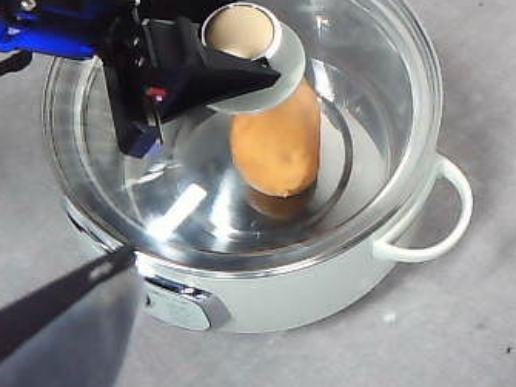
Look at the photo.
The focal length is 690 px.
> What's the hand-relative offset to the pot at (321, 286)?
2.3 centimetres to the left, then 16.2 centimetres down, then 23.0 centimetres forward.
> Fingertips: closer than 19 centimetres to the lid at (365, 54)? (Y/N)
N.
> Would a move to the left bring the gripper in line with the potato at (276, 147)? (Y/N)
Y.
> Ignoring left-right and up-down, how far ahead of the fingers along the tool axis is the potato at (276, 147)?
Approximately 29.6 centimetres.
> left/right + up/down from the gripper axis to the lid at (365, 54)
0.4 centimetres to the right, then 5.7 centimetres down.
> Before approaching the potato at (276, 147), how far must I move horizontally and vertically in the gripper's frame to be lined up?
5.4 centimetres to the left, then 10.1 centimetres down.
